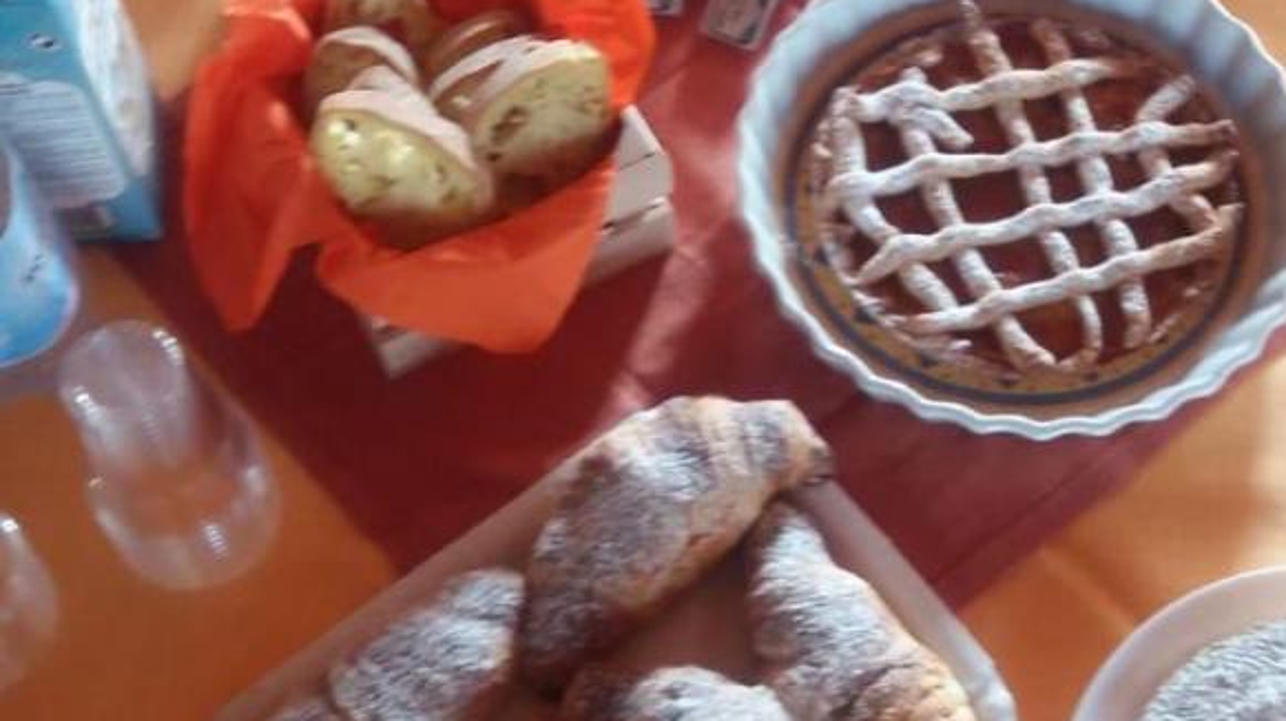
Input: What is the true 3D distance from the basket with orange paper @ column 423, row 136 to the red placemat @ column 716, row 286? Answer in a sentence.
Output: Taking depth into account, the basket with orange paper @ column 423, row 136 and the red placemat @ column 716, row 286 are 18.8 cm apart.
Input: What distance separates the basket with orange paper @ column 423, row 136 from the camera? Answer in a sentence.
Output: The basket with orange paper @ column 423, row 136 has a depth from the camera of 119.1 cm.
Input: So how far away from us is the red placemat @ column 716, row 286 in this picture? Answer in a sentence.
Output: The z-distance from the camera to the red placemat @ column 716, row 286 is 131.8 cm.
